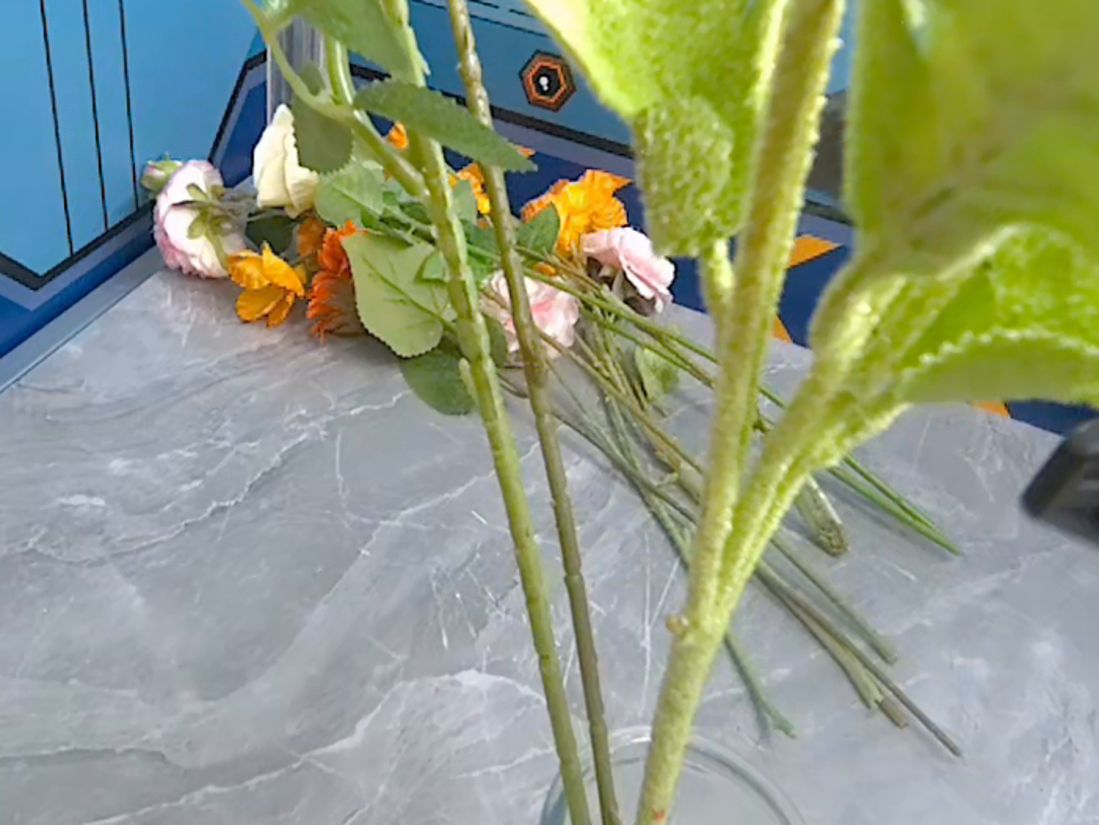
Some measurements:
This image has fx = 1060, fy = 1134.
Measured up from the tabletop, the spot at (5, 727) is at 0.0 cm.
